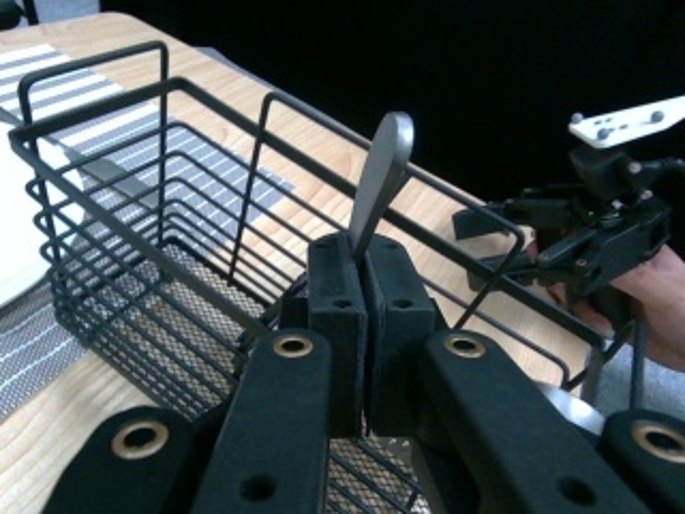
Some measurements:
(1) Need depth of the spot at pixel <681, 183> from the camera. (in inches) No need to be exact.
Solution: 42 in
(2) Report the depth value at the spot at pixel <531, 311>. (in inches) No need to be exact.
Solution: 14 in
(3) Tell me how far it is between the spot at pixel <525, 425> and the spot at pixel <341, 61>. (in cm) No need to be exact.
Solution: 139 cm
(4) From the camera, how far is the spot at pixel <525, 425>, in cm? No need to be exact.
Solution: 6 cm
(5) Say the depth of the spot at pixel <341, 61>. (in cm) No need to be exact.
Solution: 132 cm
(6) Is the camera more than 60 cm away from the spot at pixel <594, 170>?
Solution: no
